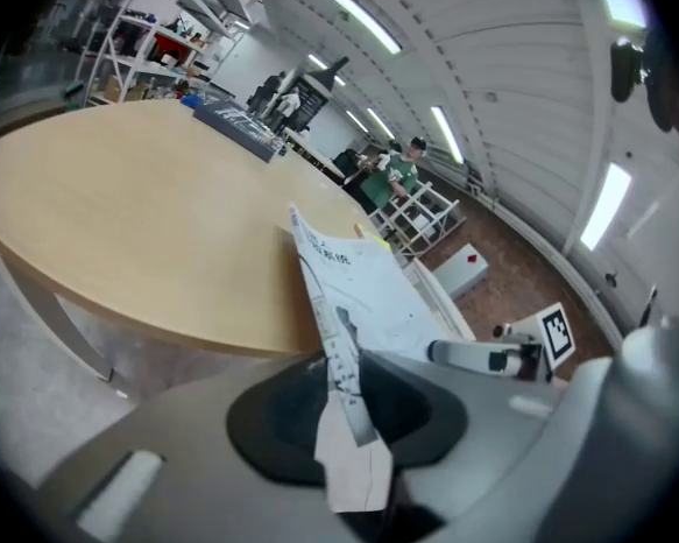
farther from camera (the surface at (198, 182) vs the surface at (471, 273)) ... The surface at (471, 273).
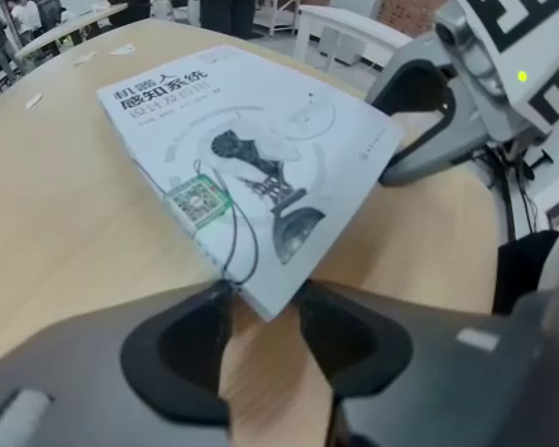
farther from camera (the surface at (314, 210) vs the surface at (172, 52)) ... The surface at (172, 52).
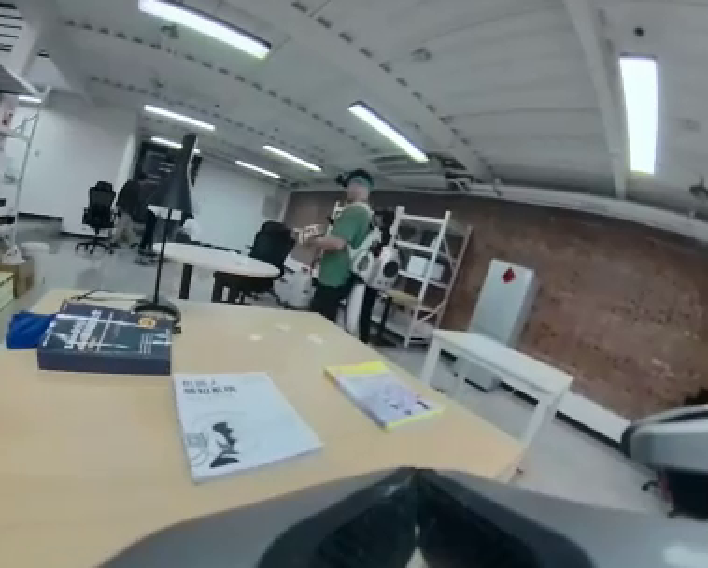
farther from camera (the surface at (367, 397) vs the surface at (288, 86)) ... The surface at (288, 86).
